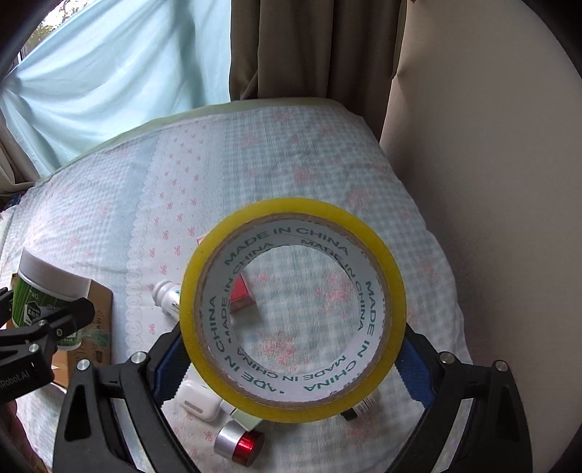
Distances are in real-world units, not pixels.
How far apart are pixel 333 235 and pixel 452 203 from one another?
0.480m

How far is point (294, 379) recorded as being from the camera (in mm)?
92

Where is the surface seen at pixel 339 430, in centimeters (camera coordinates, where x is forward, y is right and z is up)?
(19.6, 5.8, -21.7)

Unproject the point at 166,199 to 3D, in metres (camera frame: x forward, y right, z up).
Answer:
(0.353, -0.227, 0.090)

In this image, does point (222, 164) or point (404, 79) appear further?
point (404, 79)

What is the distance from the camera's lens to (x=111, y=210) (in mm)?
346

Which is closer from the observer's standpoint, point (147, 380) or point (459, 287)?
point (147, 380)

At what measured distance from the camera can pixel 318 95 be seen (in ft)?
1.861

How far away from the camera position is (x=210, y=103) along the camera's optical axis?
69.4 centimetres

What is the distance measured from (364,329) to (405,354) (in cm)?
2.4

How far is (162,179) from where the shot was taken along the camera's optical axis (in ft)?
1.240

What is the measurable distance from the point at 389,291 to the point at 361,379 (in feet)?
0.125

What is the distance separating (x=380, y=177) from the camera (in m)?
0.387

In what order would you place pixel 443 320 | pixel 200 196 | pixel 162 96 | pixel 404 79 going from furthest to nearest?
pixel 162 96
pixel 404 79
pixel 200 196
pixel 443 320

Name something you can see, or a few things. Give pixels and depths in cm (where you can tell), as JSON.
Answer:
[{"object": "yellow tape roll", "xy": [386, 277], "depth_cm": 8.5}, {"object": "red-and-silver cap", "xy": [240, 446]}, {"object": "white pill bottle", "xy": [167, 295], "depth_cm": 23.8}, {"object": "light blue cloth", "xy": [109, 80]}, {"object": "white earbud case", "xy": [196, 400], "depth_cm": 20.6}, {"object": "beige wall", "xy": [491, 182]}]

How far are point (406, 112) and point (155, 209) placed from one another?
66.1 centimetres

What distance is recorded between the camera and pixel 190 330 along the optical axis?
80 millimetres

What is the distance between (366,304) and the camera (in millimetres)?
99
